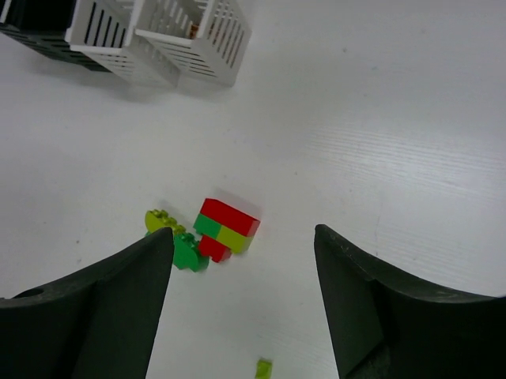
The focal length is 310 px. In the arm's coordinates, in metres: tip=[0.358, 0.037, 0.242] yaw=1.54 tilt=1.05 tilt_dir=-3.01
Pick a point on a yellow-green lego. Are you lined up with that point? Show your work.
Yellow-green lego: at (264, 366)
Spot straight below the gripper: (303, 235)
Offset right in the picture ≈ -0.050 m
Offset up in the picture ≈ -0.147 m
Picture right, in the arm's axes = (cos(yaw), sin(yaw)) = (cos(1.54), sin(1.54)) = (0.031, 1.000)
Picture up, in the arm's axes = (-sin(yaw), cos(yaw)) = (-1.000, 0.031)
Move = offset right × picture right + offset up × picture up = -0.050 × (0.031, 1.000) + (-0.147) × (-1.000, 0.031) = (0.145, -0.055) m
Goal = tip + move = (0.358, 0.037) + (0.145, -0.055) = (0.503, -0.018) m
Distance to move = √(0.145² + (-0.055)²) = 0.155 m
Lined up (within 0.02 m)? 0.155 ≥ 0.02, so no
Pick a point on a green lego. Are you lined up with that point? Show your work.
Green lego: at (186, 256)
Spot straight below the gripper: (303, 235)
Offset right in the picture ≈ -0.131 m
Offset up in the picture ≈ -0.022 m
Picture right, in the arm's axes = (cos(yaw), sin(yaw)) = (cos(1.54), sin(1.54)) = (0.031, 1.000)
Picture up, in the arm's axes = (-sin(yaw), cos(yaw)) = (-1.000, 0.031)
Move = offset right × picture right + offset up × picture up = -0.131 × (0.031, 1.000) + (-0.022) × (-1.000, 0.031) = (0.018, -0.132) m
Goal = tip + move = (0.358, 0.037) + (0.018, -0.132) = (0.376, -0.095) m
Distance to move = √(0.018² + (-0.132)²) = 0.133 m
Lined up (within 0.02 m)? 0.133 ≥ 0.02, so no
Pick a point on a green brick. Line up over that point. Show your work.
Green brick: at (204, 225)
Spot straight below the gripper: (303, 235)
Offset right in the picture ≈ -0.108 m
Offset up in the picture ≈ 0.013 m
Picture right, in the arm's axes = (cos(yaw), sin(yaw)) = (cos(1.54), sin(1.54)) = (0.031, 1.000)
Picture up, in the arm's axes = (-sin(yaw), cos(yaw)) = (-1.000, 0.031)
Move = offset right × picture right + offset up × picture up = -0.108 × (0.031, 1.000) + 0.013 × (-1.000, 0.031) = (-0.016, -0.108) m
Goal = tip + move = (0.358, 0.037) + (-0.016, -0.108) = (0.342, -0.071) m
Distance to move = √((-0.016)² + (-0.108)²) = 0.109 m
Lined up to begin with (within 0.02 m)? 0.109 ≥ 0.02, so no
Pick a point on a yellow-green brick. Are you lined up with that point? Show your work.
Yellow-green brick: at (238, 242)
Spot straight below the gripper: (303, 235)
Offset right in the picture ≈ -0.068 m
Offset up in the picture ≈ -0.007 m
Picture right, in the arm's axes = (cos(yaw), sin(yaw)) = (cos(1.54), sin(1.54)) = (0.031, 1.000)
Picture up, in the arm's axes = (-sin(yaw), cos(yaw)) = (-1.000, 0.031)
Move = offset right × picture right + offset up × picture up = -0.068 × (0.031, 1.000) + (-0.007) × (-1.000, 0.031) = (0.005, -0.068) m
Goal = tip + move = (0.358, 0.037) + (0.005, -0.068) = (0.363, -0.031) m
Distance to move = √(0.005² + (-0.068)²) = 0.068 m
Lined up (within 0.02 m)? 0.068 ≥ 0.02, so no
